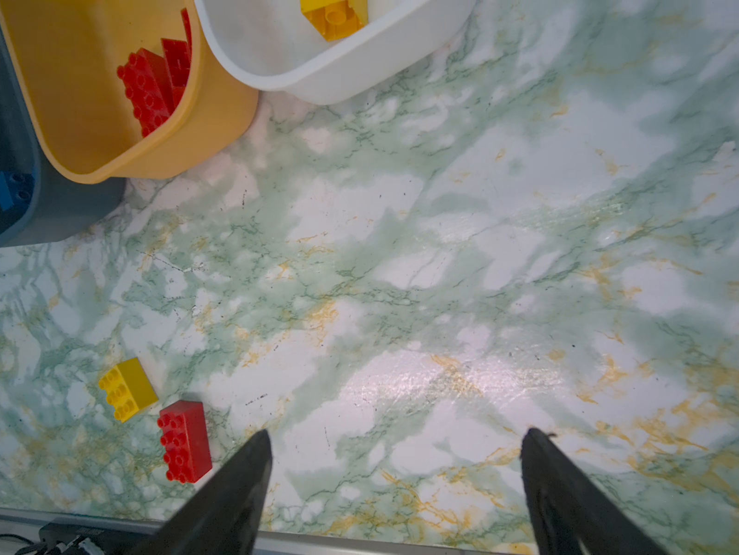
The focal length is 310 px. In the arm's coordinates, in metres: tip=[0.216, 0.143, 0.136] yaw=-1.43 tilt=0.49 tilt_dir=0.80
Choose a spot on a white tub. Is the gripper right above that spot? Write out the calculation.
White tub: pixel (267, 45)
Going straight down, the gripper lands at: (444, 333)
Offset right in the image ~ -0.122 m
Offset up in the image ~ 0.185 m
Image right, in the arm's axes = (cos(yaw), sin(yaw)) = (cos(-1.43), sin(-1.43)) = (0.140, -0.990)
Image up, in the arm's axes = (-sin(yaw), cos(yaw)) = (0.990, 0.140)
Move = offset right * image right + offset up * image up = -0.122 * (0.140, -0.990) + 0.185 * (0.990, 0.140) = (0.166, 0.147) m
New position = tip + move = (0.216, 0.143) + (0.166, 0.147) = (0.382, 0.290) m
Length of the move = sqrt(0.166**2 + 0.147**2) = 0.222 m
Lined up (within 0.02 m)? 0.222 >= 0.02, so no
